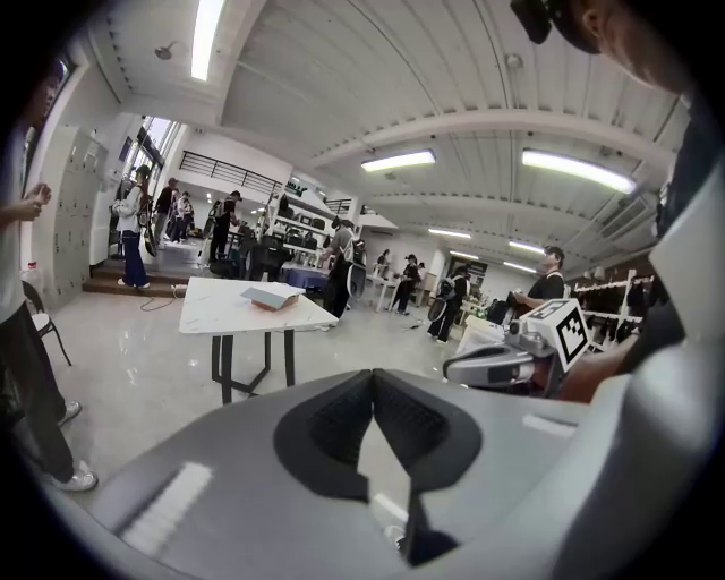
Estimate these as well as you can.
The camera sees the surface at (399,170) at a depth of 9.1 feet.
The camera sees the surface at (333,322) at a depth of 2.9 feet.
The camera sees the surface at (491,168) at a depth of 6.0 feet.
